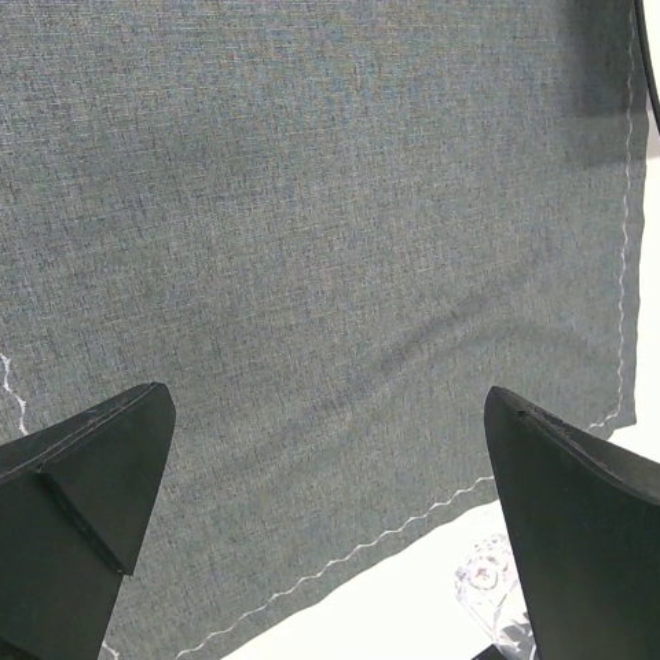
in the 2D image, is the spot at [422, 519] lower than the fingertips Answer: Yes.
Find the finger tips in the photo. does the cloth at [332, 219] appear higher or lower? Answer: Higher.
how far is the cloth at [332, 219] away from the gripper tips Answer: Around 7.0 in.
